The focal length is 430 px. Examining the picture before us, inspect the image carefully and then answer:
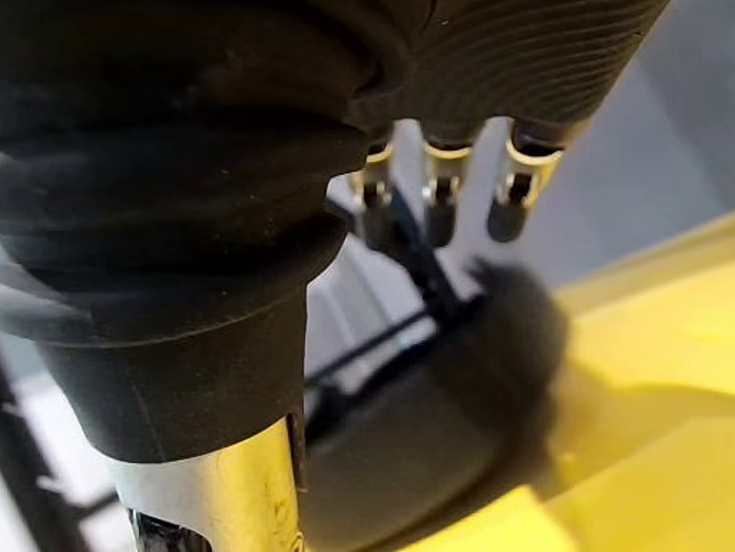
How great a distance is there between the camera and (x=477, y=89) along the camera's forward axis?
3.63 inches

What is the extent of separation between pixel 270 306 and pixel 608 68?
0.257 feet

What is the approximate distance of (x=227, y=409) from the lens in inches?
2.75

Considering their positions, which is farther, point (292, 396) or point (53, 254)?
point (292, 396)

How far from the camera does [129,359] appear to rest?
0.06 m

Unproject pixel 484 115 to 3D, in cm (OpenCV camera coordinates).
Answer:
(2.7, -3.6, 10.1)

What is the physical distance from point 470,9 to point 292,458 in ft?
0.27

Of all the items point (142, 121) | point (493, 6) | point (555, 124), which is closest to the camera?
point (142, 121)

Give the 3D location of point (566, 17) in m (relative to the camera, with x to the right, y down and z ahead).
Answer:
(0.032, -0.042, 0.071)

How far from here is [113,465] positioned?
0.244ft

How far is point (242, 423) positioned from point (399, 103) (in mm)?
71

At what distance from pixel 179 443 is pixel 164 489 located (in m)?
0.01

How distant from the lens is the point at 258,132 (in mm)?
53

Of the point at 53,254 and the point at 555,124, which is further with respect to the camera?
the point at 555,124

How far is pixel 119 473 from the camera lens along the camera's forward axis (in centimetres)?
7.4

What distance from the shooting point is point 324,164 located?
6.2 centimetres

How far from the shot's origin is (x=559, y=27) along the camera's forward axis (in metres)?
0.07

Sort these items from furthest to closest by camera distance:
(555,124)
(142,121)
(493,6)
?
(555,124) → (493,6) → (142,121)

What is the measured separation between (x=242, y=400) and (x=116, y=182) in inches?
1.52

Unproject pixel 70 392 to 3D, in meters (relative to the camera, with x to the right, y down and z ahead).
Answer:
(-0.046, 0.018, 0.069)

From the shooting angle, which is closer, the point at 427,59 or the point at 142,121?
the point at 142,121

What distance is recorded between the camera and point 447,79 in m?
0.09

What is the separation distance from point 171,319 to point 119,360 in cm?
1.5
